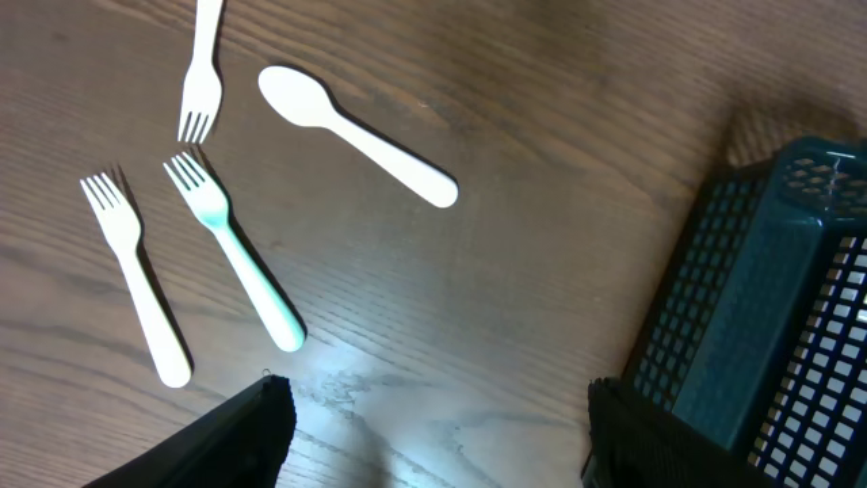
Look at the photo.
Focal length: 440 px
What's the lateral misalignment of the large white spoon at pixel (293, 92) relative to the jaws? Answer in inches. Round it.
4 in to the left
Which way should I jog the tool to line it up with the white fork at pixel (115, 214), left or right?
left
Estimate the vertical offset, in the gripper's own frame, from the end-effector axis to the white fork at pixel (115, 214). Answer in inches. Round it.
2 in down
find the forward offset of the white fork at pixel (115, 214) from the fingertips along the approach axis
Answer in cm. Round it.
22 cm
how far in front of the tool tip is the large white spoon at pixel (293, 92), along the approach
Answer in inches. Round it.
10 in
